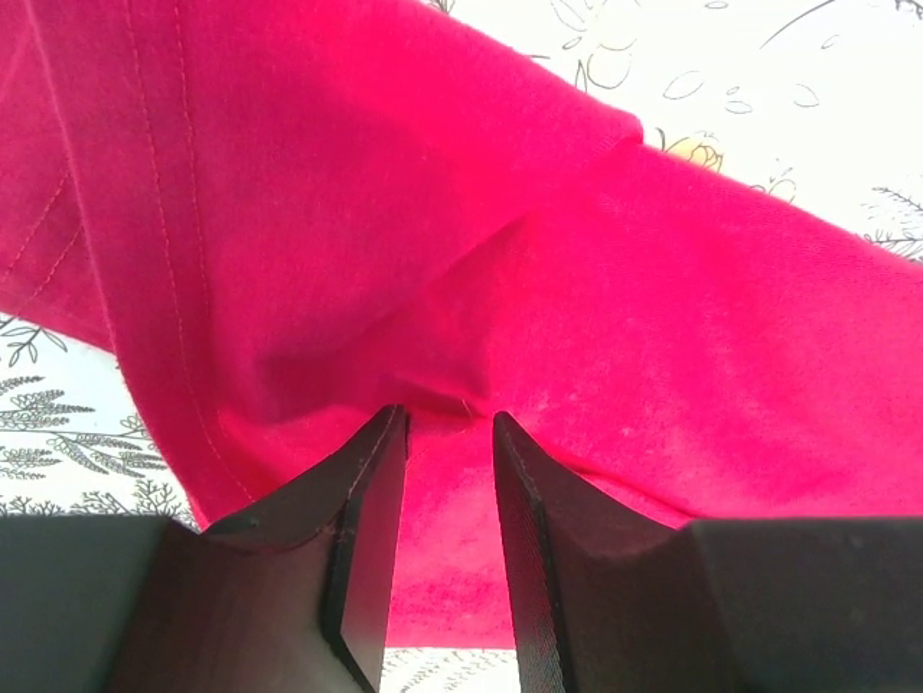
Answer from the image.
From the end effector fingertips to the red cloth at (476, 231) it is 5.0 cm.
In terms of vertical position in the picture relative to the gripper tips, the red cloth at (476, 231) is further up.
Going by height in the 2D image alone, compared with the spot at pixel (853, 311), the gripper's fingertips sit lower.
